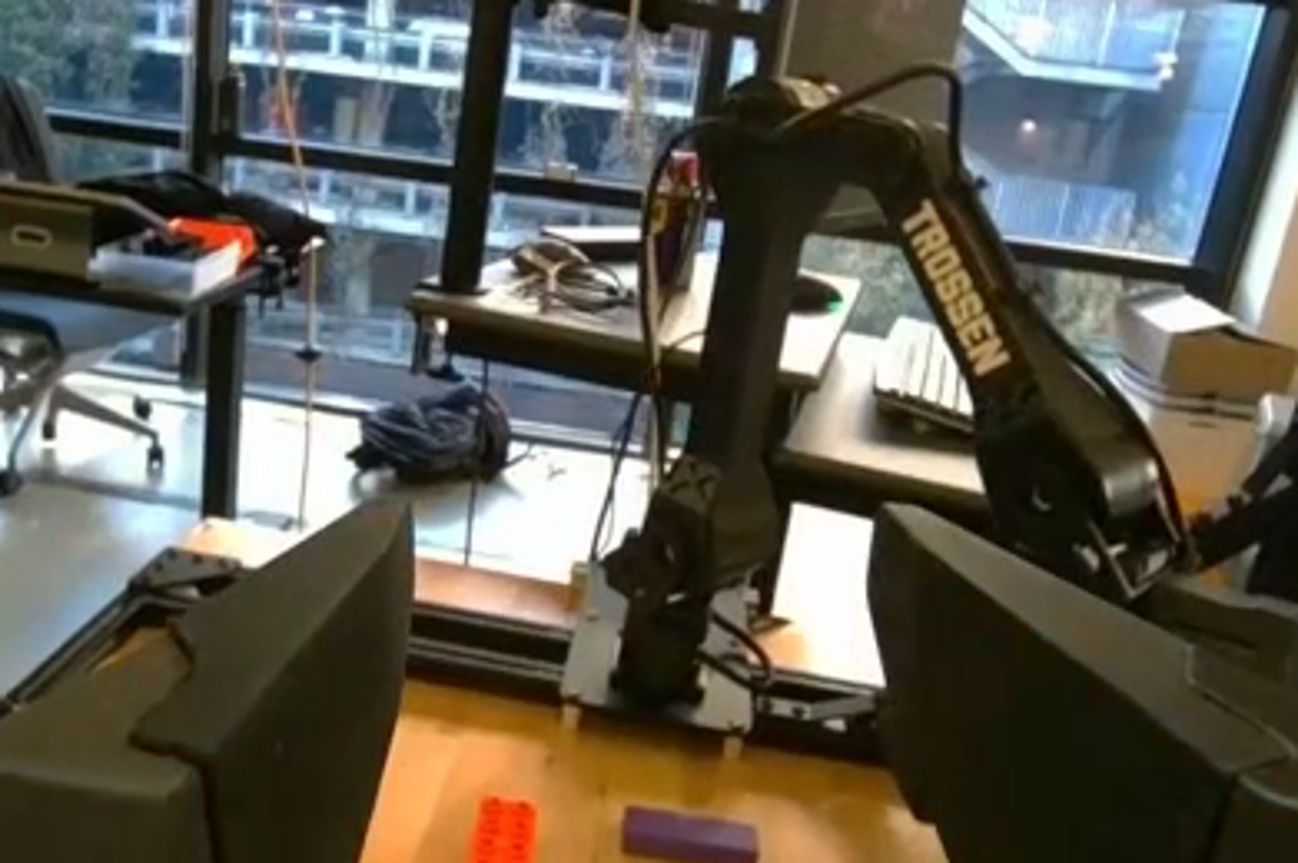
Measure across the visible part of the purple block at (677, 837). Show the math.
Physical size: about 7.6 cm
Endpoints: (621, 828), (759, 850)
Size in the image = sqrt((759 - 621)^2 + (850 - 828)^2) = 140 px
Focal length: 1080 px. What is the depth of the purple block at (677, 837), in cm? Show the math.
Distance = focal length * physical size / size in the image = 1080 * 7.6 / 140 = 58.6 cm
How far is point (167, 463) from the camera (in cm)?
321.4
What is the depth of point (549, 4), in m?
1.19
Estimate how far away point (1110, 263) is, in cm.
329.3
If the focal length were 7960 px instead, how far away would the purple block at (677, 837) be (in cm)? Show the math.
Distance = focal length * physical size / size in the image = 7960 * 7.6 / 140 = 432.1 cm
